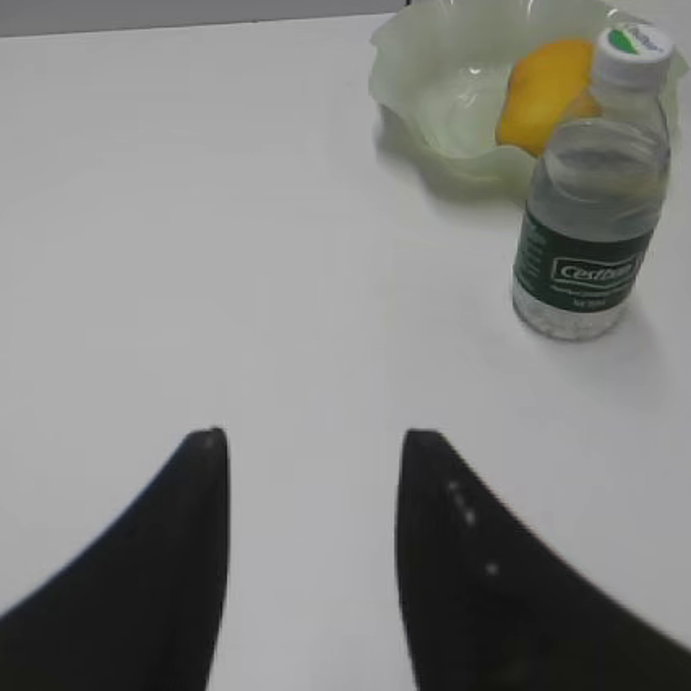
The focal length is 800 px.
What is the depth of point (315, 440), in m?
0.40
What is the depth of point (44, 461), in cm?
40.2
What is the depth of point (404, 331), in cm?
44.8
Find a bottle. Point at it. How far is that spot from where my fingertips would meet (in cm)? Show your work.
Where the fingertips would meet: at (311, 509), depth ≈ 12.0 cm
Bottle: at (602, 169), depth ≈ 36.2 cm
Forward = object depth − fingertip depth = 36.2 − 12.0 = 24.2 cm
Right of the fingertips ≈ 13.7 cm
Down from the fingertips ≈ -8.3 cm
Total distance = √(forward² + right² + down²) = √(24.2² + 13.7² + (-8.3)²) = 29.0 cm
